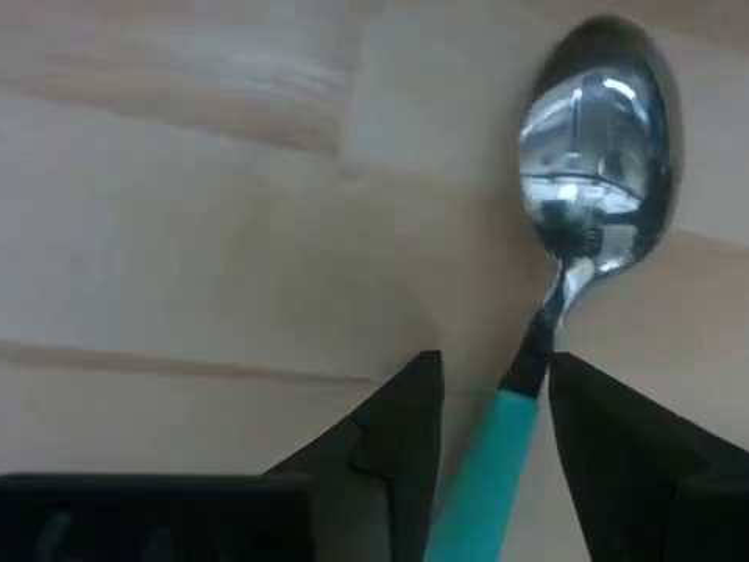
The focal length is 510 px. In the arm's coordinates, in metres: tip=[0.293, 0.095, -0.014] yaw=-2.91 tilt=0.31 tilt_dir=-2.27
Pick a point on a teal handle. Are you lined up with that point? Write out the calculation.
Teal handle: at (482, 467)
Going straight down, the gripper lands at: (495, 371)
Error right in the image: about -0.007 m
Error up in the image: about -0.015 m
Image right, in the arm's axes = (cos(yaw), sin(yaw)) = (cos(-2.91), sin(-2.91)) = (-0.973, -0.230)
Image up, in the arm's axes = (-sin(yaw), cos(yaw)) = (0.230, -0.973)
Move = error right * image right + error up * image up = -0.007 * (-0.973, -0.230) + (-0.015) * (0.230, -0.973) = (0.003, 0.016) m
Goal = tip + move = (0.293, 0.095) + (0.003, 0.016) = (0.296, 0.111) m
Length of the move = sqrt(0.003^2 + 0.016^2) = 0.016 m
Lined up (within 0.02 m)? 0.016 < 0.02, so yes
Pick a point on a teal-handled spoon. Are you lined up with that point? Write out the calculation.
Teal-handled spoon: at (598, 141)
Going straight down, the gripper lands at: (495, 371)
Error right in the image: about 0.014 m
Error up in the image: about 0.047 m
Image right, in the arm's axes = (cos(yaw), sin(yaw)) = (cos(-2.91), sin(-2.91)) = (-0.973, -0.230)
Image up, in the arm's axes = (-sin(yaw), cos(yaw)) = (0.230, -0.973)
Move = error right * image right + error up * image up = 0.014 * (-0.973, -0.230) + 0.047 * (0.230, -0.973) = (-0.003, -0.049) m
Goal = tip + move = (0.293, 0.095) + (-0.003, -0.049) = (0.290, 0.046) m
Length of the move = sqrt((-0.003)^2 + (-0.049)^2) = 0.049 m
Lined up (within 0.02 m)? 0.049 >= 0.02, so no
